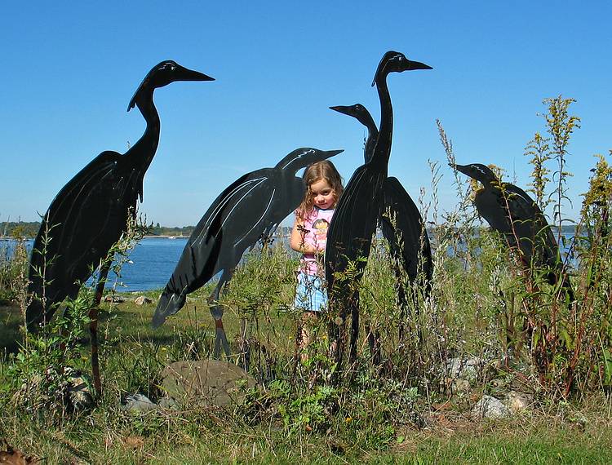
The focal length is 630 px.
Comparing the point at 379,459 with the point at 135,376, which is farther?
the point at 135,376

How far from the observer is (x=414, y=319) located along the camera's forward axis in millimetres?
4215

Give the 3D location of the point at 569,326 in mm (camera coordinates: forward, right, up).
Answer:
(4203, 1755, -629)

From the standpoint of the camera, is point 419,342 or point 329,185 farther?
point 329,185

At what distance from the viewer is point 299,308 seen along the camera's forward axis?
3873mm

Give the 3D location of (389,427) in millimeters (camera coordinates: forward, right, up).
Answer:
(3672, 487, -1134)

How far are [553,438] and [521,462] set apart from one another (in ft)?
1.57

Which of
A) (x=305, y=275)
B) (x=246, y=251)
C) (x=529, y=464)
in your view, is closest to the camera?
(x=529, y=464)

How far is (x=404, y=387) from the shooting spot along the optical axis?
416 cm

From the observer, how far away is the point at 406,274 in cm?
480

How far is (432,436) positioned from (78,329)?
2.16 meters

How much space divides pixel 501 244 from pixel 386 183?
1.08m

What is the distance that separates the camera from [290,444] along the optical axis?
3459 millimetres

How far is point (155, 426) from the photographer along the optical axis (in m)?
3.57

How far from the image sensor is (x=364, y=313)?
4.32 metres

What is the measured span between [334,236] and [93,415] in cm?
194

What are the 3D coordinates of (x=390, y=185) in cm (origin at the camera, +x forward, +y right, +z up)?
(512, 69, 38)

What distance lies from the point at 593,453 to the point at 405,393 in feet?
3.69

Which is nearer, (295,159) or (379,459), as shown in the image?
(379,459)

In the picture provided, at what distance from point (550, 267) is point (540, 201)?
46cm

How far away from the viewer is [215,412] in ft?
12.1

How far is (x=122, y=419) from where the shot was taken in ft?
12.0

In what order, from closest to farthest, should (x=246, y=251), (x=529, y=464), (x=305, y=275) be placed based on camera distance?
(x=529, y=464) → (x=305, y=275) → (x=246, y=251)
